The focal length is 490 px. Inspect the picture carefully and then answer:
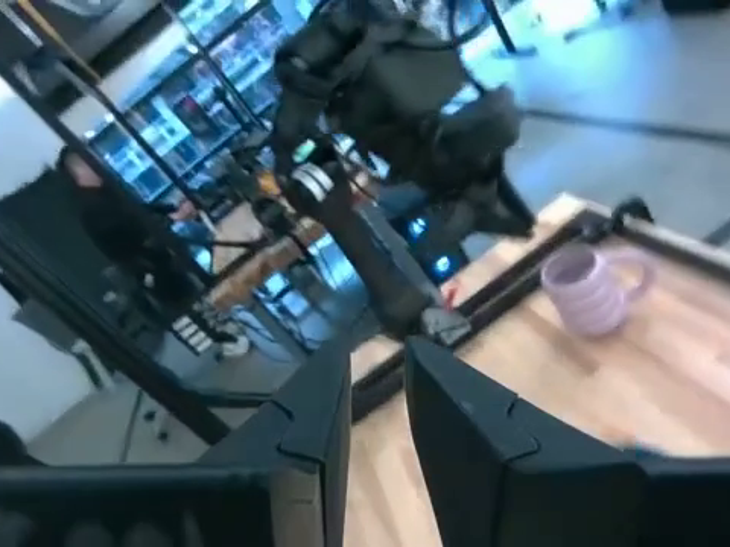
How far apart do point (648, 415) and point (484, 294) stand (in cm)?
35.8

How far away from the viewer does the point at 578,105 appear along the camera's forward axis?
10.646ft

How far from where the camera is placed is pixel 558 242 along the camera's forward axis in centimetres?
89.8

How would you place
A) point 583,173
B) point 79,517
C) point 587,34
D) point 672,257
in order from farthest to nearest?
point 587,34 → point 583,173 → point 672,257 → point 79,517

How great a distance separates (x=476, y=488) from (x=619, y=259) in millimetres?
826

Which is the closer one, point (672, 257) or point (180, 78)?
point (672, 257)

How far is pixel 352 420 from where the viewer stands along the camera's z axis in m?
0.848

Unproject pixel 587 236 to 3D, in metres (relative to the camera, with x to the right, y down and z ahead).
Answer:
(0.375, -0.063, 0.854)

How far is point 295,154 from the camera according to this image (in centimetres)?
62.2

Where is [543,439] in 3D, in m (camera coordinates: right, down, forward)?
(0.023, 0.022, 0.066)

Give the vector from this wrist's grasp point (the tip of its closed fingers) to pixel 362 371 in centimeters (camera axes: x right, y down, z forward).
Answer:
(-1.1, 16.9, 84.2)

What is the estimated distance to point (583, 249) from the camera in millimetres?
702

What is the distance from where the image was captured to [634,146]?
2567mm

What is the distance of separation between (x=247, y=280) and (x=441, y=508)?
1.764 meters

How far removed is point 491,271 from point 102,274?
1.702m

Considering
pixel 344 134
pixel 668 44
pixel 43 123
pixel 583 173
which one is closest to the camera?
pixel 344 134

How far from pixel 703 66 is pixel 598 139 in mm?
652

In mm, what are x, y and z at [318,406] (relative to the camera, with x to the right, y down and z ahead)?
(-7, 19, 72)

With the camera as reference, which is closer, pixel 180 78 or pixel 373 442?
pixel 373 442

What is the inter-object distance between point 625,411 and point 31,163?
4.458m

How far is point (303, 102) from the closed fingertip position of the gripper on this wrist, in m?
0.434

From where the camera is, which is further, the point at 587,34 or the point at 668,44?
the point at 587,34

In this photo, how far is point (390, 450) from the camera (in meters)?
0.775

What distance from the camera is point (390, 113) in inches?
16.23

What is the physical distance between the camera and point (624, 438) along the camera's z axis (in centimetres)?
58.4

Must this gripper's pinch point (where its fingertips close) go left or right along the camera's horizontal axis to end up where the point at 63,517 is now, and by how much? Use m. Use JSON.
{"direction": "left", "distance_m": 0.027}

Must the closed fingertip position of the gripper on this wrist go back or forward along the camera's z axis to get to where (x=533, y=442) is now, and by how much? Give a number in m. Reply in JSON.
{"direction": "back", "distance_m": 0.045}
